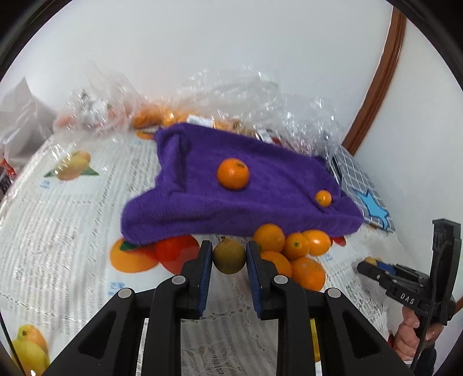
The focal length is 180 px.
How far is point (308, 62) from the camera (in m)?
0.38
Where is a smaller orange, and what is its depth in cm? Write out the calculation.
Pixel: (232, 171)
Edge pixels: (216, 174), (249, 174)
Span in pixels = 249 - 216 = 33 px
Physical span ≈ 4.2 cm
Depth = focal length × physical span / span in pixels = 180 × 4.2 / 33 = 22.9 cm
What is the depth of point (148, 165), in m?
0.23
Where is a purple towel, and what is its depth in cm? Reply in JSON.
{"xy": [188, 201], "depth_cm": 15.1}
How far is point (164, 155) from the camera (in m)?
0.22
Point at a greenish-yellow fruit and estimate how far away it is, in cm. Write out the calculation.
Pixel: (229, 255)
Edge pixels: (217, 244), (241, 268)
Span in pixels = √((241 - 217)² + (268 - 244)²) = 34 px
Physical span ≈ 2.2 cm
Depth = focal length × physical span / span in pixels = 180 × 2.2 / 34 = 11.6 cm
